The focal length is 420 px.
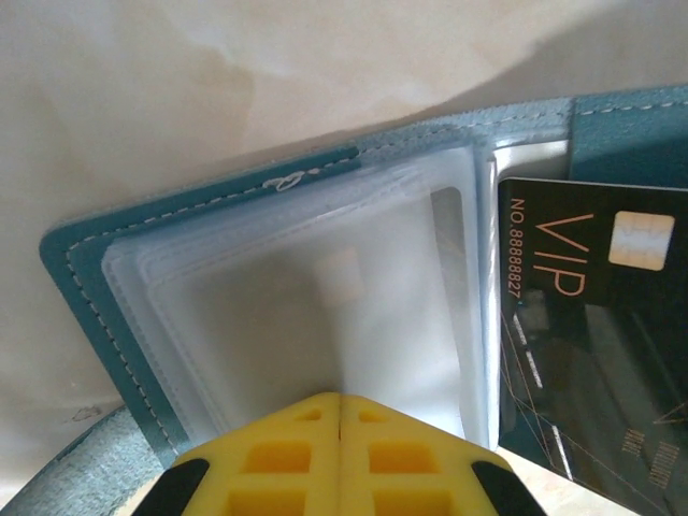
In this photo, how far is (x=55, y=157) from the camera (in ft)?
0.223

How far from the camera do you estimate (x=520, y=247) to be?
90 mm

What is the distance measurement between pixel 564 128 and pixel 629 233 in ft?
0.078

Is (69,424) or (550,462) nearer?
(69,424)

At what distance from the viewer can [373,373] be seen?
96 millimetres

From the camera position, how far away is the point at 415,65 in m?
0.079

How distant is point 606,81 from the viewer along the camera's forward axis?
0.093 metres

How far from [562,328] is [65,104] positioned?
4.10 inches

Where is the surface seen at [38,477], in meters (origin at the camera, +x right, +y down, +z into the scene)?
(-0.056, 0.041, 0.078)

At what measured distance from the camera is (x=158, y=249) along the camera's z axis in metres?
0.071

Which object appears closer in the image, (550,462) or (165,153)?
(165,153)

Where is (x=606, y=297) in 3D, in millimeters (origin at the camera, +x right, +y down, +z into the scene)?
(55, 7, 85)

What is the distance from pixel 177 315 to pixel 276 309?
0.018 metres

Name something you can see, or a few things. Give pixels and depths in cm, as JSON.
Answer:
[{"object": "dark credit card", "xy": [591, 324], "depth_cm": 8.9}]

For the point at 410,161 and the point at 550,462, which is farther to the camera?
the point at 550,462

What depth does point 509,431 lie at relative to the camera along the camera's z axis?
11.4cm

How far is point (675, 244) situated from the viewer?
78mm

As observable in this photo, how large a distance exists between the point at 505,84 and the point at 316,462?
80mm
